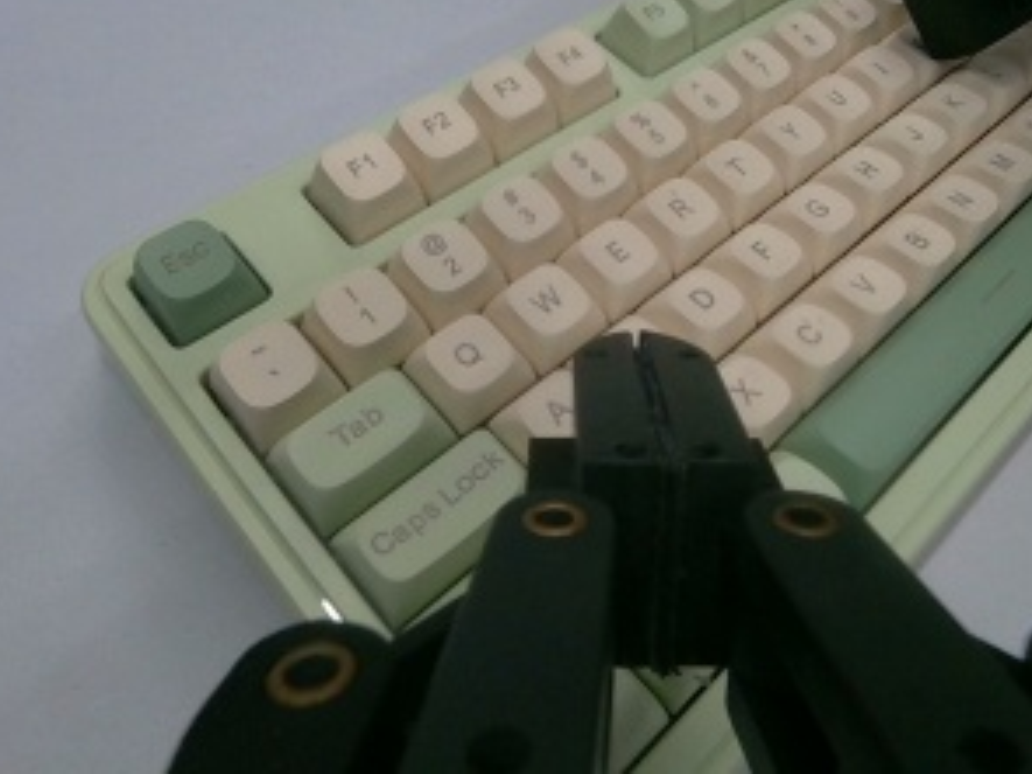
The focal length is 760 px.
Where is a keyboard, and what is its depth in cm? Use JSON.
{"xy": [711, 173], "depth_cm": 16.6}
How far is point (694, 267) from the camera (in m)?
0.156
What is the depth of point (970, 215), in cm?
16.5
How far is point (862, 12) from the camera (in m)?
0.200
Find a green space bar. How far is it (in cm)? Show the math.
Position in the image: (862, 432)
Edge pixels: (935, 294), (999, 358)
Apparent size = √((999 - 935)² + (358 - 294)²) = 91 px
Real size ≈ 1.7 cm
Distance from the camera = focal length · real size / apparent size = 760 · 1.7 / 91 = 14.2 cm
